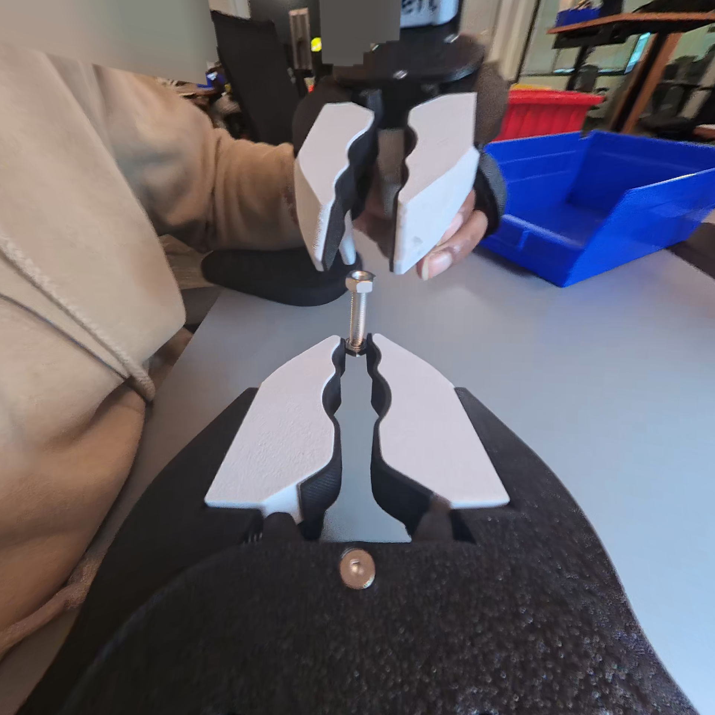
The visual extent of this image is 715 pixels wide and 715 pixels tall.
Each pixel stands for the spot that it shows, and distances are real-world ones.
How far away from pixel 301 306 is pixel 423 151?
0.215 m

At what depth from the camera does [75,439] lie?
164 millimetres

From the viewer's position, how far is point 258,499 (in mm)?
64

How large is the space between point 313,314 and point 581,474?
0.243 metres

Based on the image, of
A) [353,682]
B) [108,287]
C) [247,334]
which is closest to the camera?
[353,682]

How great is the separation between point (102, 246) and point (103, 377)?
0.269 ft

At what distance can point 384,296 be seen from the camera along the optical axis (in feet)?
1.060

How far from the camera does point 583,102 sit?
627 mm

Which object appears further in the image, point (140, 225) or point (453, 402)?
point (140, 225)

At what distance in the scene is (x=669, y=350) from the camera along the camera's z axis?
260mm

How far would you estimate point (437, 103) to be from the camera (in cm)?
12.9

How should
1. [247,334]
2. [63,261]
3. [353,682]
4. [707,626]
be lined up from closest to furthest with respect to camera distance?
[353,682], [707,626], [63,261], [247,334]

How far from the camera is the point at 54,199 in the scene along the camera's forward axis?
6.54 inches

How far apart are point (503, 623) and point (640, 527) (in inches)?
7.16

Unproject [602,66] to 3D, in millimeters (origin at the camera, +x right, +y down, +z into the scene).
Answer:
(3468, -4119, 4258)

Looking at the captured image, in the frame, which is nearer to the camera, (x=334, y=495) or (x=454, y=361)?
(x=334, y=495)

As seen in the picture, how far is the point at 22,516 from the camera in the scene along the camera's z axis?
0.425ft

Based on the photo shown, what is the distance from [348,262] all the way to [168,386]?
172mm

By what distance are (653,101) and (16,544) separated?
217.51 inches

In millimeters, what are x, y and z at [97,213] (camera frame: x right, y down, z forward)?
(-163, -91, 189)

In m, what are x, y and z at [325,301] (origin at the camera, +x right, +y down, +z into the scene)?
(-0.033, -0.058, 0.310)

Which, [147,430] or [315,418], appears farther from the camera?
[147,430]

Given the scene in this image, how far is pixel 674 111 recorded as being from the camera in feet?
10.532
